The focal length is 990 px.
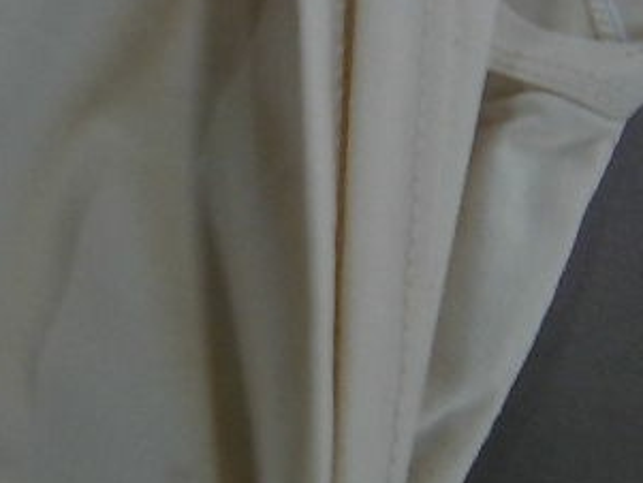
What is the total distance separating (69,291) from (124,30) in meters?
0.051

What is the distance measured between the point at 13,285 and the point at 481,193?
0.090 meters

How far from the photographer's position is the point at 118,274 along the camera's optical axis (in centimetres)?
18.0

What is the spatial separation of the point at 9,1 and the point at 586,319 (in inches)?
5.02

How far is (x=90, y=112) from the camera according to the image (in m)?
0.184

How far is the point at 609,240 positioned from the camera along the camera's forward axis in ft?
0.655

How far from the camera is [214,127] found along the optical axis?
189mm

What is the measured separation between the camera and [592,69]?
20.1 cm

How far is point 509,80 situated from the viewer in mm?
197

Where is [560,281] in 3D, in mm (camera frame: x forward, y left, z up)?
(196, -46, -8)

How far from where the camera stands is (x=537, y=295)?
0.631ft

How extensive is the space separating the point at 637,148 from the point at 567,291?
3.3 centimetres

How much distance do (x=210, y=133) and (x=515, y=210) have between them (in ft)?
0.199

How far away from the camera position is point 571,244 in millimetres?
196

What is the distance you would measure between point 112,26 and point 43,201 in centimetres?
3.6

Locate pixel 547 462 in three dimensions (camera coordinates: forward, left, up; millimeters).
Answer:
(191, -43, -42)

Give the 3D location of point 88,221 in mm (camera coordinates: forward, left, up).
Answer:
(182, 44, 4)

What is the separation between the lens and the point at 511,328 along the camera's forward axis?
0.624ft
